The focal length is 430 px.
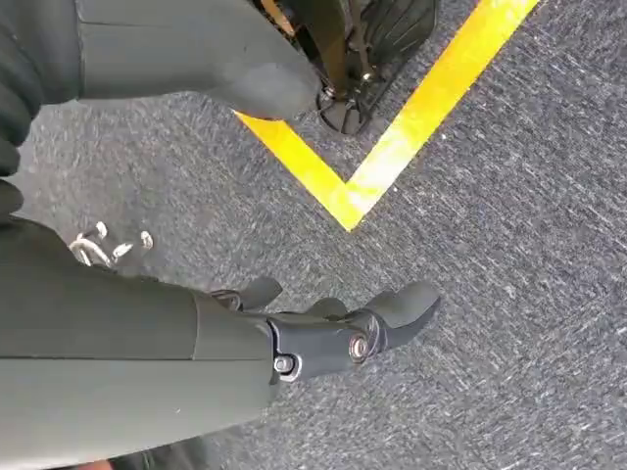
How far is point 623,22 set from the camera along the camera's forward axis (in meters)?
0.45

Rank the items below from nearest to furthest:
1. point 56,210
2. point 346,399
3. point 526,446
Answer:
point 526,446 → point 346,399 → point 56,210

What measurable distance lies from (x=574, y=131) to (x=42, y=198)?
134.7cm

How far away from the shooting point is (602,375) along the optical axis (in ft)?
1.71

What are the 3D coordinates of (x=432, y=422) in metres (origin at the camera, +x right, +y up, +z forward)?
(0.191, -0.301, 0.670)

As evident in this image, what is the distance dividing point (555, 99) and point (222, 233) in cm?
61.7

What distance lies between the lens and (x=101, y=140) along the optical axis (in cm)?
105.2

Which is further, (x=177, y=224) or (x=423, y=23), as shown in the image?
(x=177, y=224)

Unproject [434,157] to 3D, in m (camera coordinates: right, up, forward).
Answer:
(0.170, 0.109, 0.591)

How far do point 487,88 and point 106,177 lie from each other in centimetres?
90.4

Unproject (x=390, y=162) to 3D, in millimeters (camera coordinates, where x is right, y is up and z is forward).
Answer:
(115, 109, 631)

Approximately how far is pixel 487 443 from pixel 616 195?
15.64 inches

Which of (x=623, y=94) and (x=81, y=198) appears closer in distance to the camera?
(x=623, y=94)

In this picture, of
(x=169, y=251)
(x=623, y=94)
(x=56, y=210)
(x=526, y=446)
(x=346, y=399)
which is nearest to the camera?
(x=623, y=94)

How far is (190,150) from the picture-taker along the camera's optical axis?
872 mm

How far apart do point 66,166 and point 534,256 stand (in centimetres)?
116.4

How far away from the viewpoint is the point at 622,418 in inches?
20.37

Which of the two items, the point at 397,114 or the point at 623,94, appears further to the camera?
the point at 397,114

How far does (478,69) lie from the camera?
0.54 meters

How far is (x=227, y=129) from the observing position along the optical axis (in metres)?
0.80

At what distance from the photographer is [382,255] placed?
26.23 inches

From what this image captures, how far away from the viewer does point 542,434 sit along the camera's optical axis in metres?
0.58

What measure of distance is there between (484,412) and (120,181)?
3.012 ft
